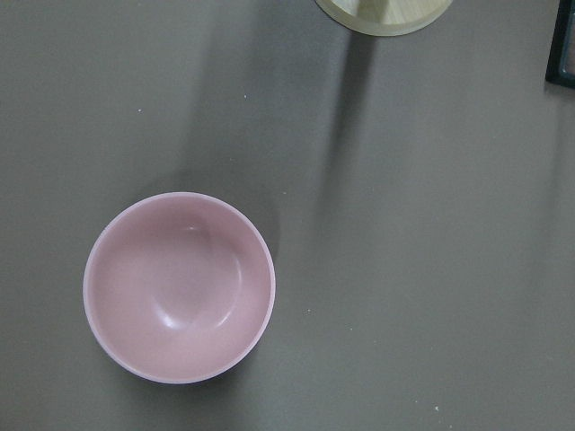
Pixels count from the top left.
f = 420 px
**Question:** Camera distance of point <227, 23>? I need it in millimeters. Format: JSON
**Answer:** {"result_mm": 367}

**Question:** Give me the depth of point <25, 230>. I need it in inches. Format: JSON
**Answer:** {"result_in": 14}

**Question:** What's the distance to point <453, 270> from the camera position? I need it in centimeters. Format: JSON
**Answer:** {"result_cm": 36}

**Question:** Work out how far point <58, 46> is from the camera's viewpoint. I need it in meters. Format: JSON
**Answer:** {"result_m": 0.36}

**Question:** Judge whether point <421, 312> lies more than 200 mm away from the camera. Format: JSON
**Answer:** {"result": true}

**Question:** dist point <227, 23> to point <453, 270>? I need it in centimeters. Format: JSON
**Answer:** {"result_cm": 29}

